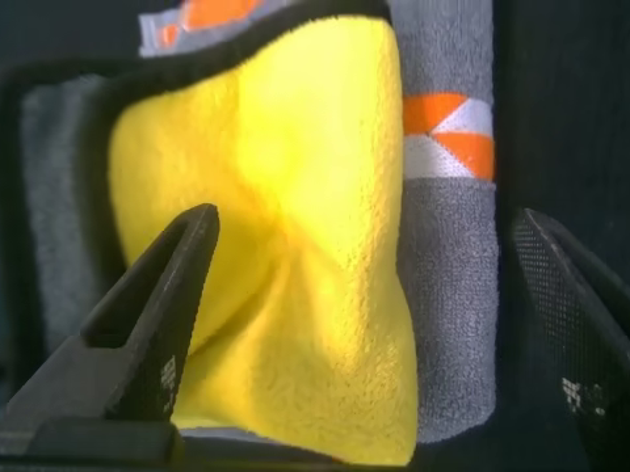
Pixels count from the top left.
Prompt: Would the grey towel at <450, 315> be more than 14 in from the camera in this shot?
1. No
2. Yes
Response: 1

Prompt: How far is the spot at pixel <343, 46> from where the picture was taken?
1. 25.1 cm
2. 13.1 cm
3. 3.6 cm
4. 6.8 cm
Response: 2

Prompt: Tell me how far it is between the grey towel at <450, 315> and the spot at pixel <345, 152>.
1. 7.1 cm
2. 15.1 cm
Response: 1

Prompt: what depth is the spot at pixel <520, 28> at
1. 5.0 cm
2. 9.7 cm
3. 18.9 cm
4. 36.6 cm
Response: 3

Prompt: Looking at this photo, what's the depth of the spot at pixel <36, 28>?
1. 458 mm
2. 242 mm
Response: 2

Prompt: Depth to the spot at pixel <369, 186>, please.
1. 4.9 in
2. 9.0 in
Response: 1

